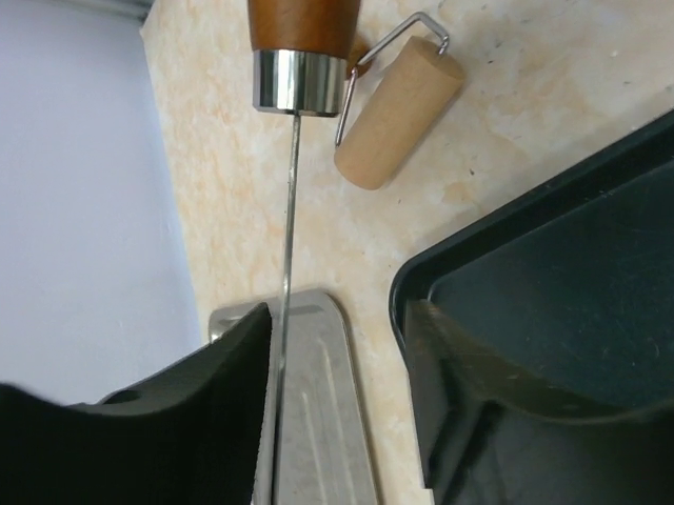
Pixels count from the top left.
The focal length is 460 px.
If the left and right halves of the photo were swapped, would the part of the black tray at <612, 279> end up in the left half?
yes
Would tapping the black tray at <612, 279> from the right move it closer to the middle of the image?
yes
